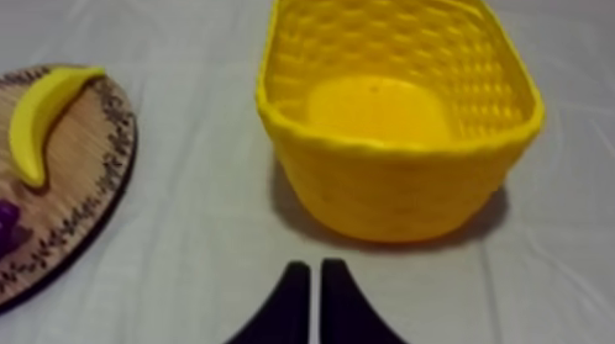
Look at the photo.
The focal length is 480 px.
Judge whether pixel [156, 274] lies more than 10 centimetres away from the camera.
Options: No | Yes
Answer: Yes
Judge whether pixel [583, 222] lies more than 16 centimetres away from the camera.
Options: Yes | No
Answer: Yes
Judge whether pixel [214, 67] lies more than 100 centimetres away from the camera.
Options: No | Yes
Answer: No
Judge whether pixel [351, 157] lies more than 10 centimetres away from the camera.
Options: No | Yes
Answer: Yes
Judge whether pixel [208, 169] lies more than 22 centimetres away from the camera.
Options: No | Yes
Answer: Yes
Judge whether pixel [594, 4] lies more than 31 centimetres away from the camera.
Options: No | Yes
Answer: Yes
